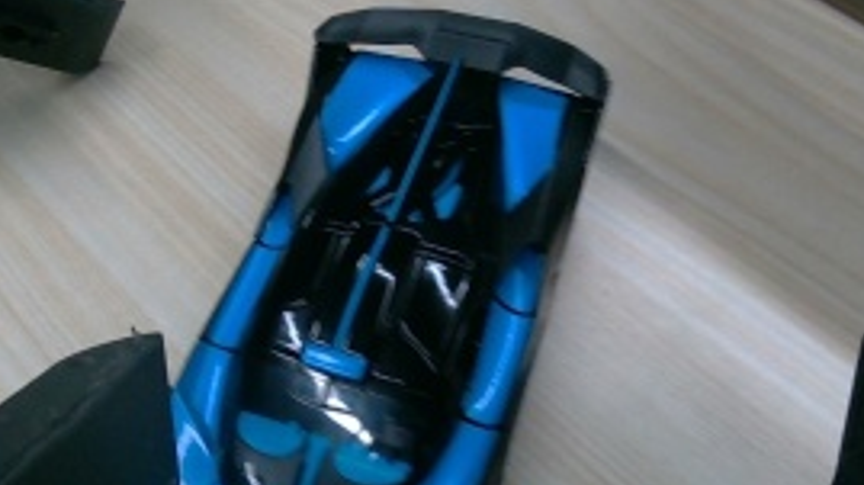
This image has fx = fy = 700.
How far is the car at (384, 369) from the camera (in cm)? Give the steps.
Physical span ~ 6.4 cm
Edges: (209, 321), (519, 406)
Span in pixels = sqrt((519 - 209)**2 + (406 - 321)**2) = 321 px
Depth = focal length * physical span / span in pixels = 700 * 6.4 / 321 = 14.0 cm
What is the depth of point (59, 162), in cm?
19.0
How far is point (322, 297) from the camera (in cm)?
13.8
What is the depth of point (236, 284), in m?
0.14
